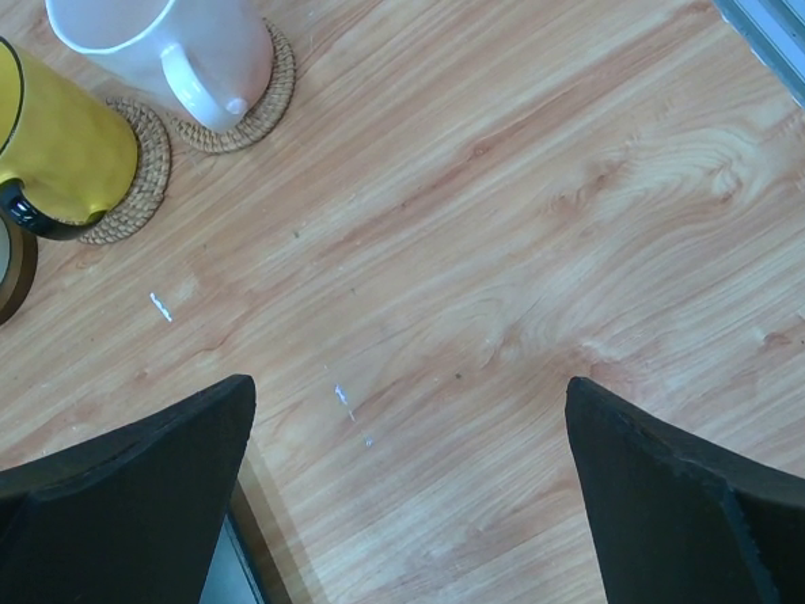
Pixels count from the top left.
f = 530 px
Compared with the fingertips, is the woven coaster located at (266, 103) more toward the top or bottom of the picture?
top
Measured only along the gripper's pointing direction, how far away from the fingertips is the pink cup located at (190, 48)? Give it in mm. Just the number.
200
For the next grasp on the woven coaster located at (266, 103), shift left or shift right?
left
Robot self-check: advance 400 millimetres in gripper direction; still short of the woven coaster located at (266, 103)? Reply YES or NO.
NO
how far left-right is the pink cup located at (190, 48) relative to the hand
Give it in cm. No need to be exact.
12 left
